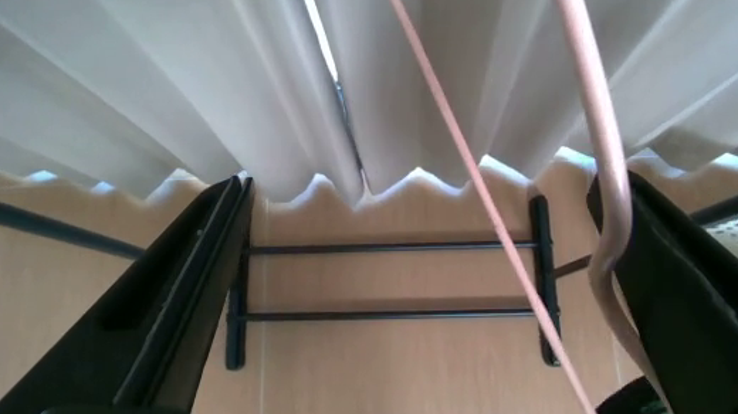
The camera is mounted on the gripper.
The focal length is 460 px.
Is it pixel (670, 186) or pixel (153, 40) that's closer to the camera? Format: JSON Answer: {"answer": "pixel (153, 40)"}
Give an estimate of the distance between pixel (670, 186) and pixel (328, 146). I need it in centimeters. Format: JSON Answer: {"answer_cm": 89.3}
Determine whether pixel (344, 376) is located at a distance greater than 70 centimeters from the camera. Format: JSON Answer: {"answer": true}
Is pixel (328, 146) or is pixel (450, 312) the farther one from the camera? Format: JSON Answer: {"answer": "pixel (450, 312)"}
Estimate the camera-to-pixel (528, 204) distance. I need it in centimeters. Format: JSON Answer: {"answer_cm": 117.9}
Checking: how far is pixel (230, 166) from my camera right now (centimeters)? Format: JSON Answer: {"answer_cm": 106.0}
